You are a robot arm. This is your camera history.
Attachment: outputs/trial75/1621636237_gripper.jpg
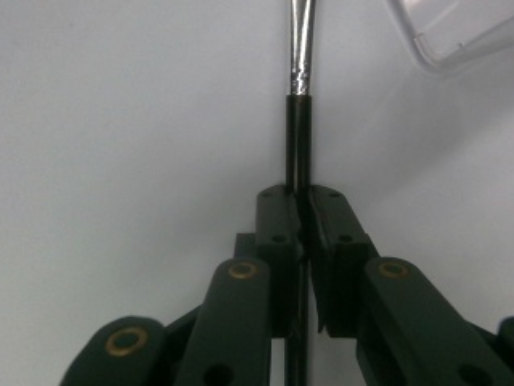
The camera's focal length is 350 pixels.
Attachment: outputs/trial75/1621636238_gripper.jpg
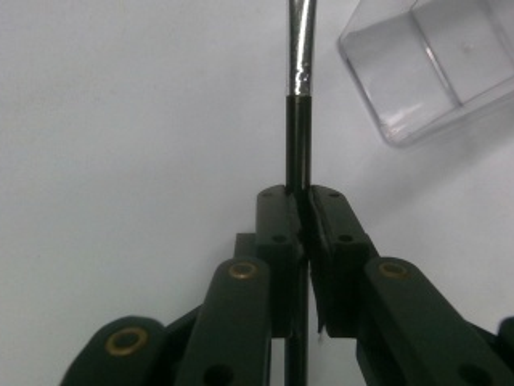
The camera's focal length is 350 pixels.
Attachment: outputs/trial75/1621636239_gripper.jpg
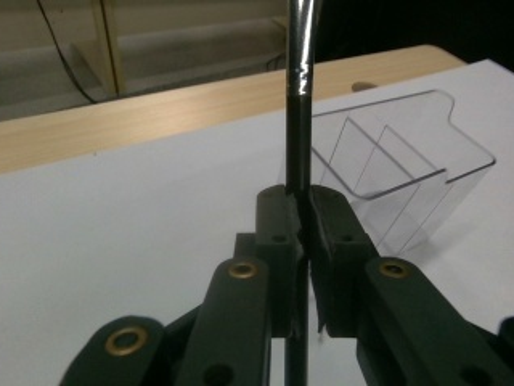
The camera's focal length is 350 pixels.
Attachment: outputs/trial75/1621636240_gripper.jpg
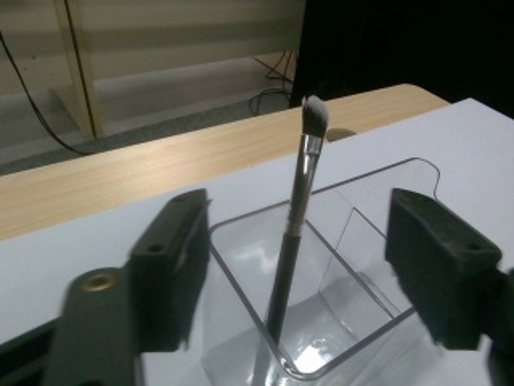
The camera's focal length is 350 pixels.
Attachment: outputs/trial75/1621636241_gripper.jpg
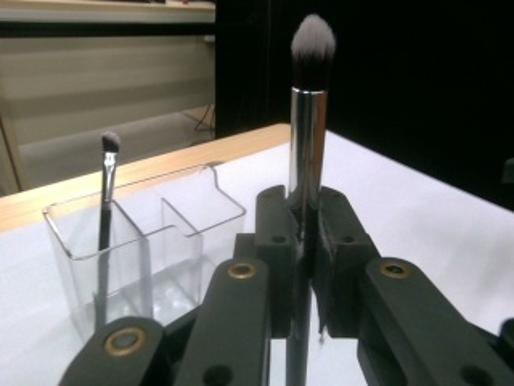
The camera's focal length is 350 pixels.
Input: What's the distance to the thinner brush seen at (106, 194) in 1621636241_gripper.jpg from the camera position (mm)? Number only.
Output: 243
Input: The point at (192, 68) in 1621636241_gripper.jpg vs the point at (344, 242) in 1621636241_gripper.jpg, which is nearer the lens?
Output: point at (344, 242) in 1621636241_gripper.jpg
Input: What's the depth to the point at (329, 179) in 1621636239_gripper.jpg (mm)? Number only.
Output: 162
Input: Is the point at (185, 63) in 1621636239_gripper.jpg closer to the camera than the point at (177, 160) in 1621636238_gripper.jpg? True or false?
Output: False.
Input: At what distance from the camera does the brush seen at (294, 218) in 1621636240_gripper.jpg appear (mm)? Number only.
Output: 138
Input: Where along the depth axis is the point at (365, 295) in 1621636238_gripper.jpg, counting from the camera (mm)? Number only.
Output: 70
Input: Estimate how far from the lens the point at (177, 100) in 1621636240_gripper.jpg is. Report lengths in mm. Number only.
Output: 1670
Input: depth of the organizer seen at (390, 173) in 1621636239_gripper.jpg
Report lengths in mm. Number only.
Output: 209
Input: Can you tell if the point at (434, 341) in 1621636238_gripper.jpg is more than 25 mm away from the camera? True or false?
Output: True.
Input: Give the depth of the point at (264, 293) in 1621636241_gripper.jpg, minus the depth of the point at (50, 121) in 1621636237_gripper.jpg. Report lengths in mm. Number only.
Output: -38
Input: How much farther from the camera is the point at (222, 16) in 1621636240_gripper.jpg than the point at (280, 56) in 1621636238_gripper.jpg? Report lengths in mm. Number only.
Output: 1275
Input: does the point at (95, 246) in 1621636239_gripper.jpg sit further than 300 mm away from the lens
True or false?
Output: False.
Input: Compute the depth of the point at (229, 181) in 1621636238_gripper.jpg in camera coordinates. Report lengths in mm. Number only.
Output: 142
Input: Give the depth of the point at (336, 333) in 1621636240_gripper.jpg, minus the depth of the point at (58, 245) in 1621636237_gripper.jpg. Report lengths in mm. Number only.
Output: 100
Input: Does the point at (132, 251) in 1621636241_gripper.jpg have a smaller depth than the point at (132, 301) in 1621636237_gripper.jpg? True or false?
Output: False.
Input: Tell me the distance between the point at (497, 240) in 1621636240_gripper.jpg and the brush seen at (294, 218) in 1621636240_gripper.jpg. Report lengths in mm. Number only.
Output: 244
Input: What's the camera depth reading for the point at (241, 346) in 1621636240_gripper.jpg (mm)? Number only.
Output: 121
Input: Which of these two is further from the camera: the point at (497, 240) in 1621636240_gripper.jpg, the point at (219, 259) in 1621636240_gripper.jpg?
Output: point at (497, 240) in 1621636240_gripper.jpg
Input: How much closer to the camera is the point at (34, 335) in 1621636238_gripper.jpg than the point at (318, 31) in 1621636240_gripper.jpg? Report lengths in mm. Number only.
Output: 1110
